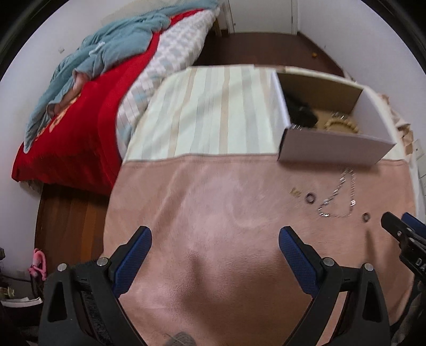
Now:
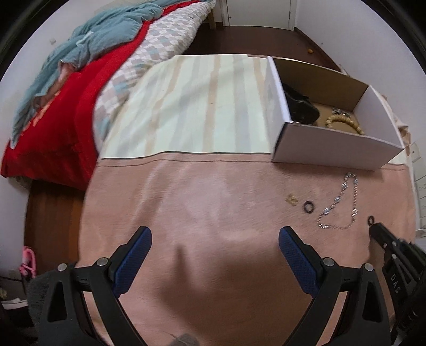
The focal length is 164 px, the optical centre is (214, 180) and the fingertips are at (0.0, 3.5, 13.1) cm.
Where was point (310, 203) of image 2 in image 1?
[311, 195]
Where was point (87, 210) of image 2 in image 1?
[112, 206]
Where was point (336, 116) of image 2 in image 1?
[334, 119]
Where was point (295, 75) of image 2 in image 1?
[295, 85]
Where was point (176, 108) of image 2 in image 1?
[194, 116]
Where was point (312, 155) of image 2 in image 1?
[312, 153]
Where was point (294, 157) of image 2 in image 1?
[296, 157]
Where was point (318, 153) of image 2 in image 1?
[316, 152]
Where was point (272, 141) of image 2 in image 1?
[277, 143]
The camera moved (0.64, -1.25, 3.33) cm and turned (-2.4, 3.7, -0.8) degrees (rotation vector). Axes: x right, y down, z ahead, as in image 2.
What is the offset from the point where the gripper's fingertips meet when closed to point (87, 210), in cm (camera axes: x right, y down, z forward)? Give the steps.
In image 1: (112, 206)
Lens distortion: too large to triangulate
Estimated depth ≈ 18.3 cm
Right of the camera ≈ -18.6 cm
Down from the camera ≈ 4.4 cm
Offset = (right, down, depth) - fingertips = (-18.6, 4.4, 18.3) - (0.0, 3.5, 13.1) = (-18.6, 0.9, 5.2) cm
Would the fingertips close on that exact spot? no
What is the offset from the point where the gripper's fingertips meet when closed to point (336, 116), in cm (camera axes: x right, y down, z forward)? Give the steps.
In image 1: (334, 119)
Lens distortion: too large to triangulate
Estimated depth ≈ 18.5 cm
Right of the camera ≈ 18.7 cm
Down from the camera ≈ -9.8 cm
Offset = (right, down, depth) - fingertips = (18.7, -9.8, 18.5) - (0.0, 3.5, 13.1) = (18.7, -13.3, 5.4) cm
Would the fingertips close on that exact spot? no
